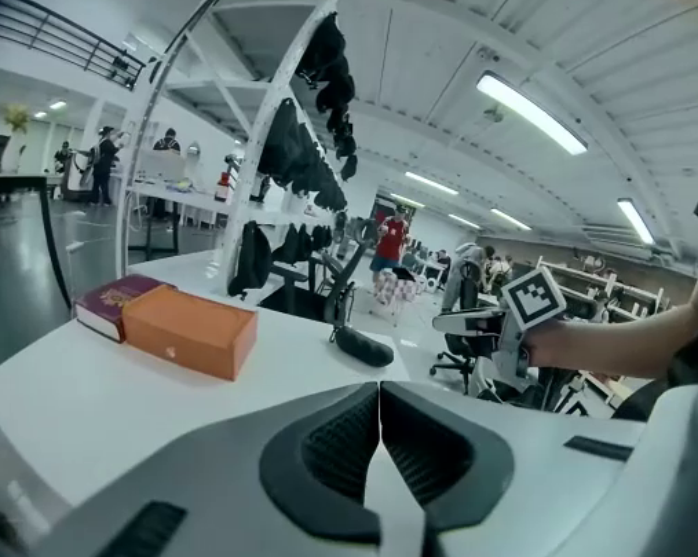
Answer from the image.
Question: depth from camera for the surface at 551,162
Measure in m. No need to be exact.
Answer: Depth: 1.9 m.

Question: depth from camera for the surface at 384,209
Measure in m. No need to be exact.
Answer: Depth: 4.4 m.

Question: depth from camera for the surface at 342,363
Measure in m. No need to be exact.
Answer: Depth: 0.5 m.

Question: depth from camera for the surface at 347,167
Measure in m. No need to be exact.
Answer: Depth: 2.0 m.

Question: depth from camera for the surface at 266,328
Measure in m. No need to be exact.
Answer: Depth: 0.5 m.

Question: depth from camera for the surface at 435,359
Measure in m. No need to be exact.
Answer: Depth: 2.1 m.

Question: What's the depth of the surface at 401,183 in this frame? Measure in m. No need to be exact.
Answer: About 4.2 m from the camera.

Question: What distance separates the surface at 347,167 from the surface at 384,209? Measure in m. No need to be exact.
Answer: 2.5 m or so.

